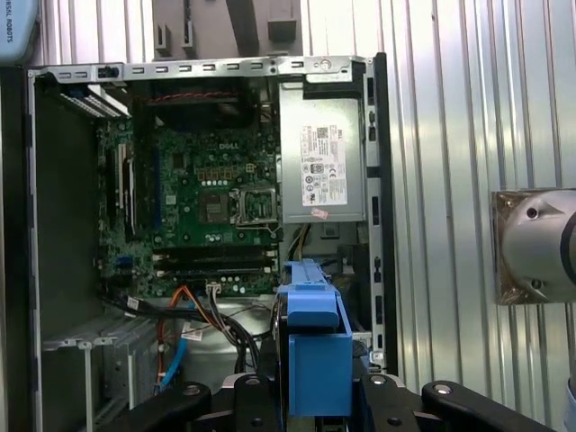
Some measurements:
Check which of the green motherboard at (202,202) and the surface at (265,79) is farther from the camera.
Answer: The green motherboard at (202,202).
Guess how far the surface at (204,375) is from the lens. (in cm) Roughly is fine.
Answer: 49 centimetres.
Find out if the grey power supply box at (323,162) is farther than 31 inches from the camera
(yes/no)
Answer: No.
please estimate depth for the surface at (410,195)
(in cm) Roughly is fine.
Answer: 50 centimetres.
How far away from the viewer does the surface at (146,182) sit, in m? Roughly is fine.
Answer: 0.44 metres.
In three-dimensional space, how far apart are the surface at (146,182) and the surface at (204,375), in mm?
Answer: 271 millimetres.
